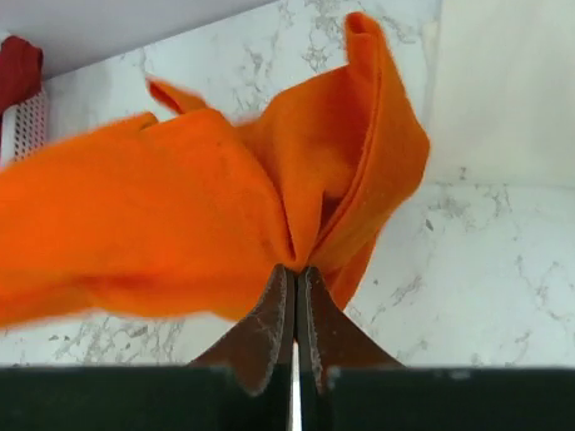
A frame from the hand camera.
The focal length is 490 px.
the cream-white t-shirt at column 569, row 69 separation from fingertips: 0.38 m.
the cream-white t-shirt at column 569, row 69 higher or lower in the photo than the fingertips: Higher.
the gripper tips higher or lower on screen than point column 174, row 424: Higher.
